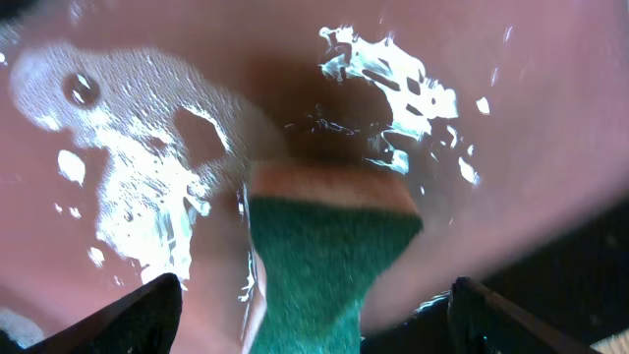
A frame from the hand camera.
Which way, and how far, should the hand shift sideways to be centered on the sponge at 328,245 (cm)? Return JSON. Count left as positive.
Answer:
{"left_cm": -0.4}
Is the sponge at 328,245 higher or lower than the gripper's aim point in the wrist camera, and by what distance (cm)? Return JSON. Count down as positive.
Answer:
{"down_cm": -1.6}
